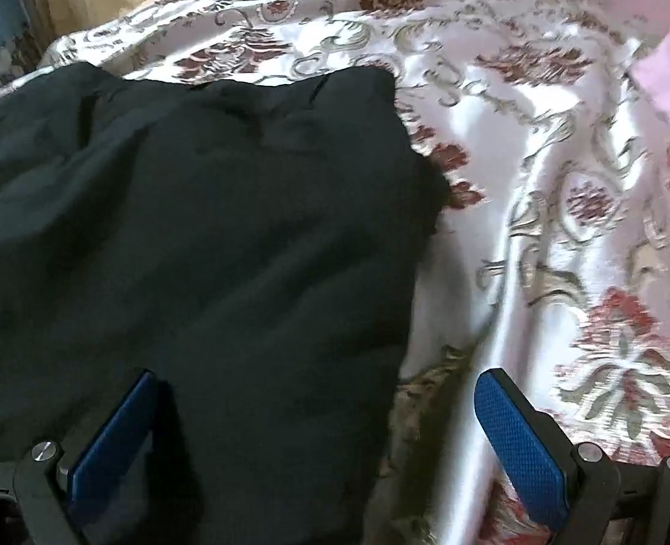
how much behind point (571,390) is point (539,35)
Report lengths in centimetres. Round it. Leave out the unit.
30
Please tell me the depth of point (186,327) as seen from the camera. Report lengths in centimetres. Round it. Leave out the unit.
11
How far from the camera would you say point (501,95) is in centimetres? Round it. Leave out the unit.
31
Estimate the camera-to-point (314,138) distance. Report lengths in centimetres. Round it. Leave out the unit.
16
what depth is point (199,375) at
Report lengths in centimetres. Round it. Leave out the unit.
10
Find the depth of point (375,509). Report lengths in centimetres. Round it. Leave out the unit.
12
